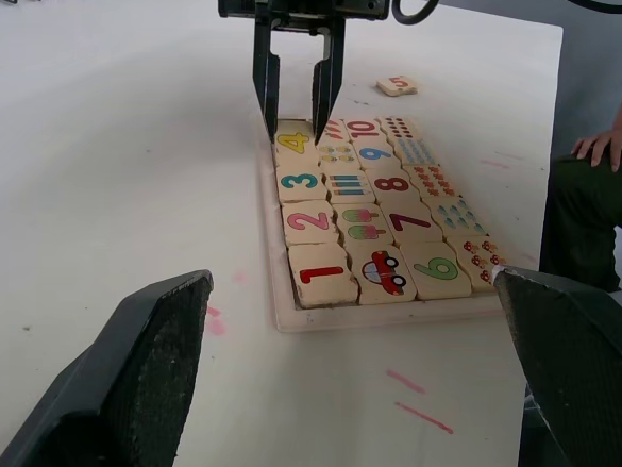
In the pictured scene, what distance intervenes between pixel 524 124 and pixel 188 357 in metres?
0.361

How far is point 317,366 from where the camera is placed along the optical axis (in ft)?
0.536

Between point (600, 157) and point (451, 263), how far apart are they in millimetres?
912

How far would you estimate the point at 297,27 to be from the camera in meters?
0.276

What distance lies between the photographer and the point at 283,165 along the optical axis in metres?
0.265

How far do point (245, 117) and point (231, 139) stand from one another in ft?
0.118

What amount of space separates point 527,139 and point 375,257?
8.37 inches

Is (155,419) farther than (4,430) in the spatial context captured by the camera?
No

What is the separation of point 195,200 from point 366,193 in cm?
9.9

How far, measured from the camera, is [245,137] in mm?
295

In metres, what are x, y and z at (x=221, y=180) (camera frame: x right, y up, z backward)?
(-0.054, 0.032, -0.253)

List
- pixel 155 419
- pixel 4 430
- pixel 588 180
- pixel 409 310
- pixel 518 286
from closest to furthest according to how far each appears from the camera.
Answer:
pixel 155 419 → pixel 518 286 → pixel 4 430 → pixel 409 310 → pixel 588 180

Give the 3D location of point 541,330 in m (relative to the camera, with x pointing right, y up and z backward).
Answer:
(0.046, -0.019, -0.082)

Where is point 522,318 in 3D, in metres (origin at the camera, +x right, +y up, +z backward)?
(0.046, -0.018, -0.090)

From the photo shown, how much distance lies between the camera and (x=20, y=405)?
14.1cm

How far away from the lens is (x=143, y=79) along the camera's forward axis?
1.161 ft

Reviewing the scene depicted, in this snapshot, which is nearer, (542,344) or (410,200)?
(542,344)

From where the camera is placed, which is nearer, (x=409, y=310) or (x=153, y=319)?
(x=153, y=319)

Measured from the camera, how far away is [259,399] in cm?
15.1

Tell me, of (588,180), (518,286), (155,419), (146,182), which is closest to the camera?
(155,419)

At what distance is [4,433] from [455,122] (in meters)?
0.345

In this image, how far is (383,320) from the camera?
181 mm

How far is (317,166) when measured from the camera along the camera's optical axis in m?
0.267
